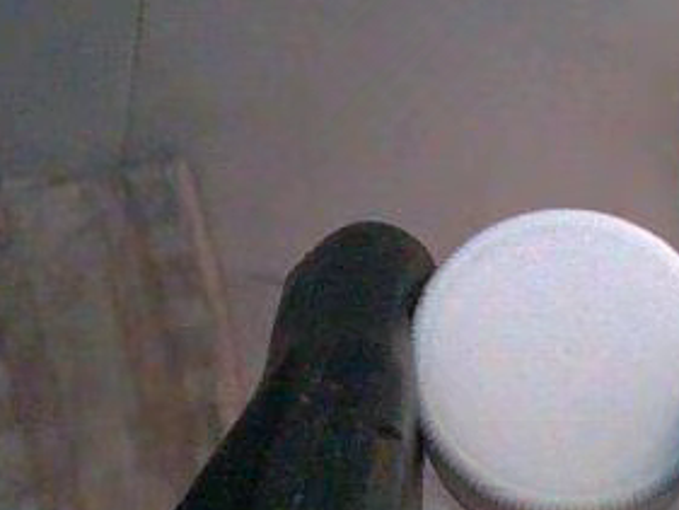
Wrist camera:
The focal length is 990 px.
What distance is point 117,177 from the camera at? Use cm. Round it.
68 centimeters
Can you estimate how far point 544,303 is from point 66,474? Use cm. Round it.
69 centimeters
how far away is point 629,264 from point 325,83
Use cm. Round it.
56 centimeters
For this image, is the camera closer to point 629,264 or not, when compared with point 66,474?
Yes
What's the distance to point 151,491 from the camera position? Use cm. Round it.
71 centimeters
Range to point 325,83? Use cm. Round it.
63 centimeters
